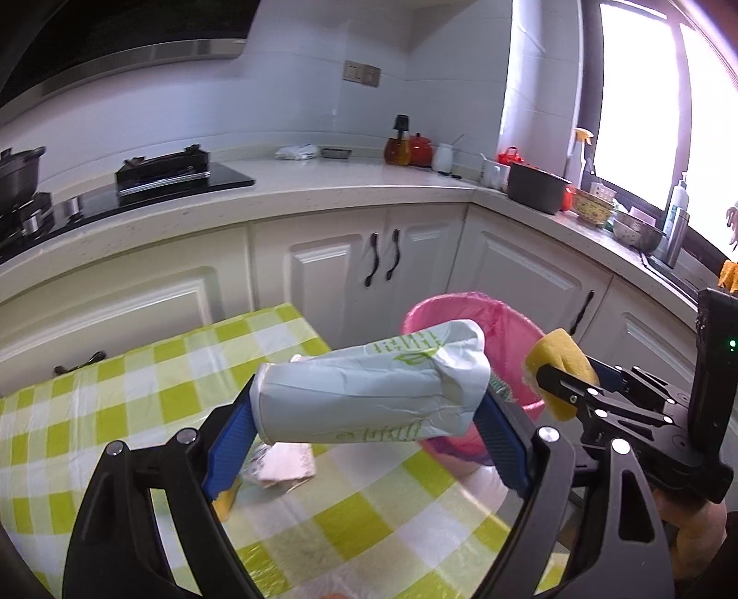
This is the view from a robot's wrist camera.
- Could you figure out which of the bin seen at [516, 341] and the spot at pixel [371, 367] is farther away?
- The bin seen at [516, 341] is more distant.
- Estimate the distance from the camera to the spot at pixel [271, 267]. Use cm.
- Roughly 47.9 centimetres from the viewpoint.
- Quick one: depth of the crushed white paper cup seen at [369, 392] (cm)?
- Approximately 9.3 centimetres.
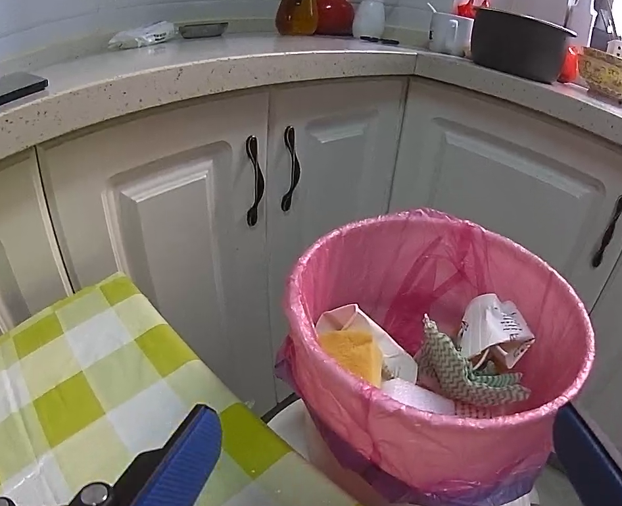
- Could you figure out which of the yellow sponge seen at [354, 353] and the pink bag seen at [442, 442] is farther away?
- The yellow sponge is more distant.
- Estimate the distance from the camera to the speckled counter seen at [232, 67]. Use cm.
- Roughly 40.7 centimetres from the viewpoint.
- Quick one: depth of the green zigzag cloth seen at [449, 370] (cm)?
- Approximately 31.5 centimetres.
